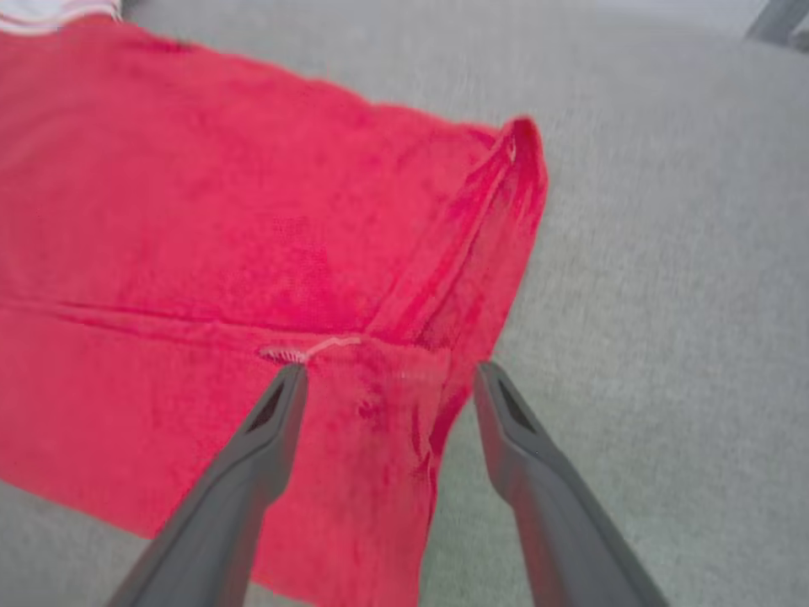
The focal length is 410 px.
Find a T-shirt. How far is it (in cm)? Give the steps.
Position in the image: (136, 211)
Opposite edges: (86, 512), (216, 51)
Size in the image = √((216 - 86)² + (512 - 51)²) = 479 px
Real size ≈ 24.3 cm
Depth = focal length · real size / size in the image = 410 · 24.3 / 479 = 20.8 cm
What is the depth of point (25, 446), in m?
0.18
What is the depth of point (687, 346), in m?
0.17
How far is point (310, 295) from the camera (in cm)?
18.7
